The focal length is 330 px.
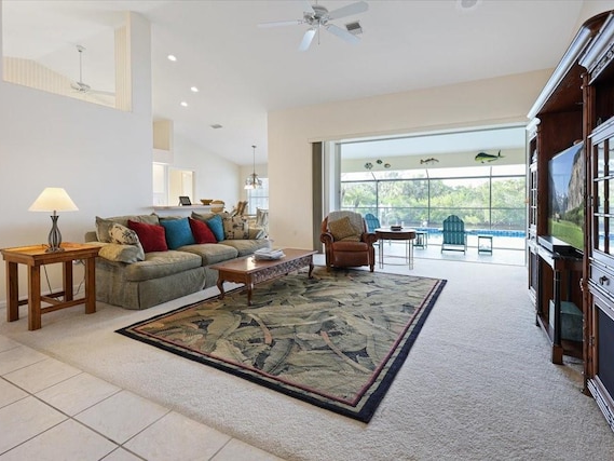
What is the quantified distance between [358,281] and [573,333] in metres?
2.50

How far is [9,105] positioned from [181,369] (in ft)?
12.0

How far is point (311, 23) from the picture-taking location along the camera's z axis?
364cm

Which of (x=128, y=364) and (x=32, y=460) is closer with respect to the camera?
(x=32, y=460)

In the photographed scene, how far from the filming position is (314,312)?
3275mm

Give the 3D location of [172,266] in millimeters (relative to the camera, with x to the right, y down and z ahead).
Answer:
(-1506, 399, 3732)

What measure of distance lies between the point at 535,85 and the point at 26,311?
727 centimetres

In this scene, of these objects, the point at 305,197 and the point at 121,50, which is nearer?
the point at 121,50

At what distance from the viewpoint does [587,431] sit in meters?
1.54

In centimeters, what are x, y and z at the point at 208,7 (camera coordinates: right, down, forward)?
(-134, -307, 456)

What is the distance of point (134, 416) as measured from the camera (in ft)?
5.82

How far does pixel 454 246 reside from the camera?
308 inches

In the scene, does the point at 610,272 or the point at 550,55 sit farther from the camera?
the point at 550,55

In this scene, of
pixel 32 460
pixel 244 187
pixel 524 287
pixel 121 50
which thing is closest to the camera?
pixel 32 460

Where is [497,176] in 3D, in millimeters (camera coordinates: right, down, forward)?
(4992, -1408, 8318)

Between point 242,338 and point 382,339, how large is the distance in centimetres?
114

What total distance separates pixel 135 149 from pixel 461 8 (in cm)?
479

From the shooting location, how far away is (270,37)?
16.3 feet

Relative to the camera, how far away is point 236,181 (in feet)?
41.1

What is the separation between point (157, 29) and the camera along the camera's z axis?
525cm

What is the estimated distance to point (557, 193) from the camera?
106 inches

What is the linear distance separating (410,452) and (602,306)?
1254 mm

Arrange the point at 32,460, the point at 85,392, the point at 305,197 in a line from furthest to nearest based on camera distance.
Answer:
the point at 305,197 > the point at 85,392 > the point at 32,460
